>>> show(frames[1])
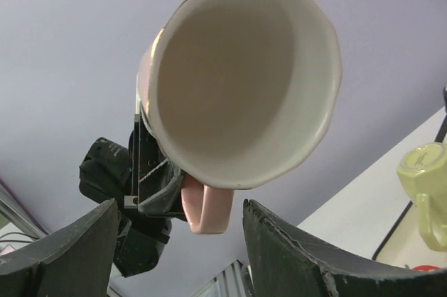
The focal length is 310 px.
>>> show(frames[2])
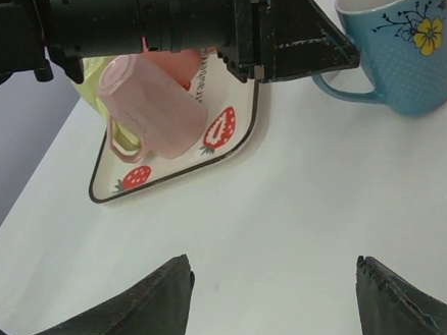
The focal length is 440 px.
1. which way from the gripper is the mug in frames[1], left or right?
right
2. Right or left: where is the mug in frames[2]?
left
